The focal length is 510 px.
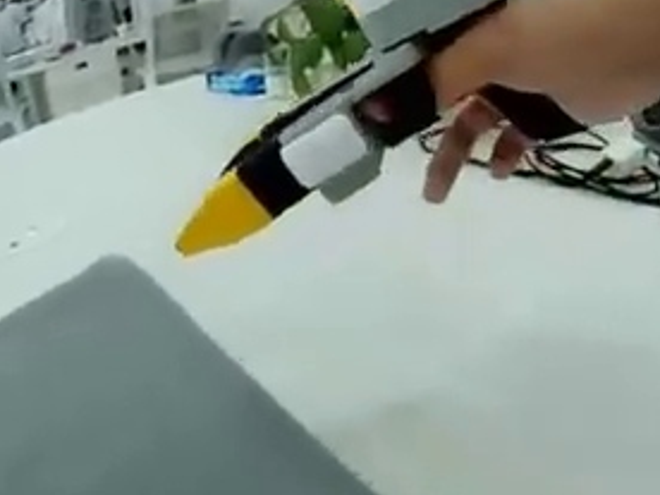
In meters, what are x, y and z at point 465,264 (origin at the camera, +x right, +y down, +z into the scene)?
(0.100, 0.011, 0.370)

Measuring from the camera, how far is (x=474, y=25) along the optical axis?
0.630 feet

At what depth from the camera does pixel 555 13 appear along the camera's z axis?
0.174m

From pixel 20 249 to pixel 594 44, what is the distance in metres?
0.499

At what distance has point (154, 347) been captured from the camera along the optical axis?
30.5 cm

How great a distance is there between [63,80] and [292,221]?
2.488m

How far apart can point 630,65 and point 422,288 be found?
213 millimetres

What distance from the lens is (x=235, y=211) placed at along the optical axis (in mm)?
228

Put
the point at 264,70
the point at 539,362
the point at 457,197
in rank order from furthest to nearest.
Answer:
1. the point at 264,70
2. the point at 457,197
3. the point at 539,362

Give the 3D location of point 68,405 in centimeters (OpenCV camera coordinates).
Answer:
(-15.8, 8.6, 26.3)

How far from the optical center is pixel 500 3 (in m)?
0.190

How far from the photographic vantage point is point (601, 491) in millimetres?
195

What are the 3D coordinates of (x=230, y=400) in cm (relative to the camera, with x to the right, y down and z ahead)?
(-5.5, 8.1, 26.4)

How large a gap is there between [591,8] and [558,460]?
0.207 metres

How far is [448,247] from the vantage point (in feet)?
1.288

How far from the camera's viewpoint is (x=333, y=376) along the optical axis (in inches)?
10.87

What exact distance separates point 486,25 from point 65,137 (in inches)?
32.35

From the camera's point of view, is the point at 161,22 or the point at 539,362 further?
the point at 161,22

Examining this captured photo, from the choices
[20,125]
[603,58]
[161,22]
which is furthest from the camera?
[161,22]

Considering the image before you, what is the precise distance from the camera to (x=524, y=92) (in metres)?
0.218

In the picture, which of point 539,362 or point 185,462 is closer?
point 185,462

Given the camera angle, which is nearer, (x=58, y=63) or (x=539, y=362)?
(x=539, y=362)

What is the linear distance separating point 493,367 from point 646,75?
0.180 m
